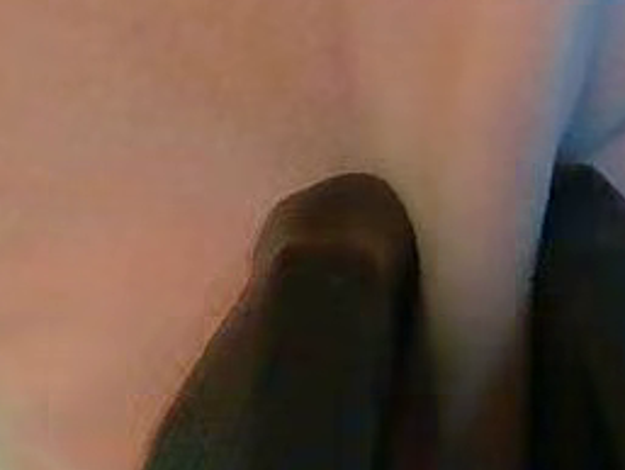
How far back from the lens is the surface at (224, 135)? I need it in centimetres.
9.9 cm
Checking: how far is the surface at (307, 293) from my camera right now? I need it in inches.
2.8 in
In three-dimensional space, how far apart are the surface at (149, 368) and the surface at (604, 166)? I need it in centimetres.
5.3 cm
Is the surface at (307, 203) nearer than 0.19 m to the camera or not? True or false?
true
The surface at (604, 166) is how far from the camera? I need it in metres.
0.091 m
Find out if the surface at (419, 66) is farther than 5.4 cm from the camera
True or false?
true
